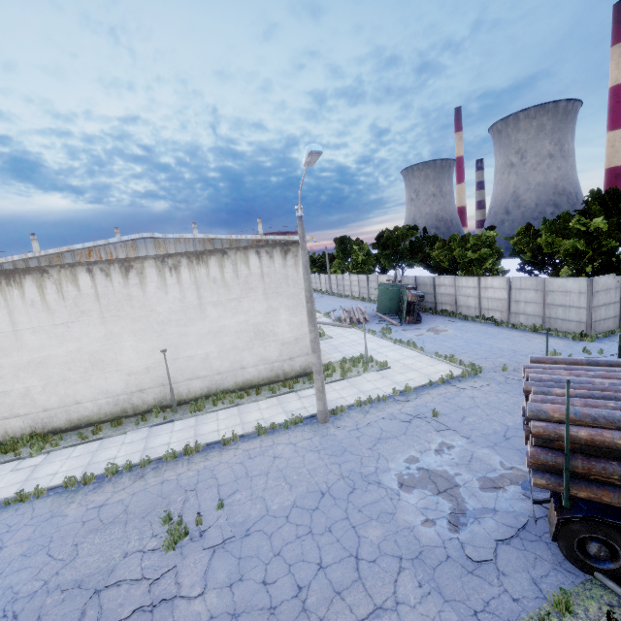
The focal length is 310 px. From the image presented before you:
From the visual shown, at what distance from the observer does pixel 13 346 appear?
14070mm

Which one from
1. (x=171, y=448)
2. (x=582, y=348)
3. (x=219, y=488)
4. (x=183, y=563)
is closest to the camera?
(x=183, y=563)

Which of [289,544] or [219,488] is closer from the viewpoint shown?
[289,544]

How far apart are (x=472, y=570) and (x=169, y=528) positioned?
24.3 ft

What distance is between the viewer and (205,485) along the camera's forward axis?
1019 centimetres

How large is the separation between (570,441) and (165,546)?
9399 mm

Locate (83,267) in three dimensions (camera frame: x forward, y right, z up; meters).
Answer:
(14.56, -10.63, 2.03)

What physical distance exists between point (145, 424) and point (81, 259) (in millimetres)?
8354

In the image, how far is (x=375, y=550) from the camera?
7.28m

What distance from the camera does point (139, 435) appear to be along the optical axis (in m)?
13.9

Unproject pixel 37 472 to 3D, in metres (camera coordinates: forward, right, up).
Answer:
(12.09, -10.63, -6.29)

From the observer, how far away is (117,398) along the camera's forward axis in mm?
15656

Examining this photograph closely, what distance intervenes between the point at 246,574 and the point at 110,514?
518 centimetres

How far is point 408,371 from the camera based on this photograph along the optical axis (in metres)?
17.7

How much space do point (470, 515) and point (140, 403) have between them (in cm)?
1519

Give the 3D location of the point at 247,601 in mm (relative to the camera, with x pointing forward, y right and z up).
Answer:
(6508, -1312, -6091)

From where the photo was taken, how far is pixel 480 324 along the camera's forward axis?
2570 centimetres

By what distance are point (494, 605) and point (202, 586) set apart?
600 cm

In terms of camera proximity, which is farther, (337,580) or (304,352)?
(304,352)

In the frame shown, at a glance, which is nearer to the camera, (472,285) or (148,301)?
(148,301)

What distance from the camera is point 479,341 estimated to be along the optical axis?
2153 centimetres

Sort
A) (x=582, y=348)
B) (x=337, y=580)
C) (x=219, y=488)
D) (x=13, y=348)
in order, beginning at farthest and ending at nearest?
(x=582, y=348) > (x=13, y=348) > (x=219, y=488) > (x=337, y=580)

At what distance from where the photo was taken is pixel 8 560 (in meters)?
8.20
